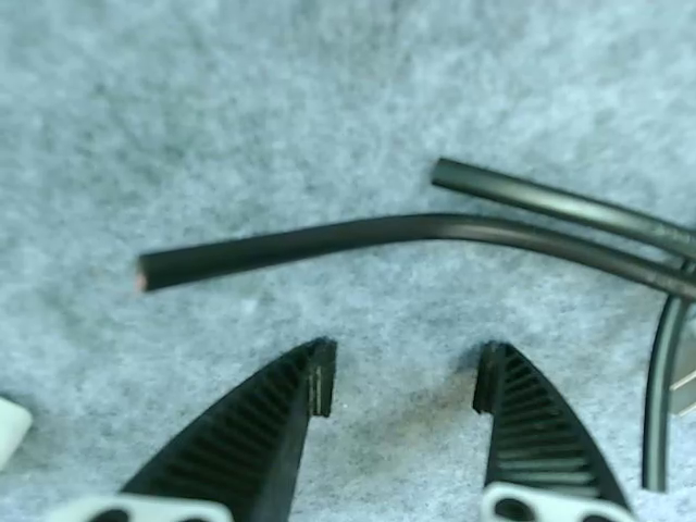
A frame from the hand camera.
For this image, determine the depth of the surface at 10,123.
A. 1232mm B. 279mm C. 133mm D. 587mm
C.
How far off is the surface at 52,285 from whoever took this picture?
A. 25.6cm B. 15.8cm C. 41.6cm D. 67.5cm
B.
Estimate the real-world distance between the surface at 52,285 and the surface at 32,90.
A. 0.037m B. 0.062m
B.
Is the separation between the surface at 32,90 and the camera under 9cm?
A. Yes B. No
B.
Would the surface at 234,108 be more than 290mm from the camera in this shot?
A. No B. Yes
A.
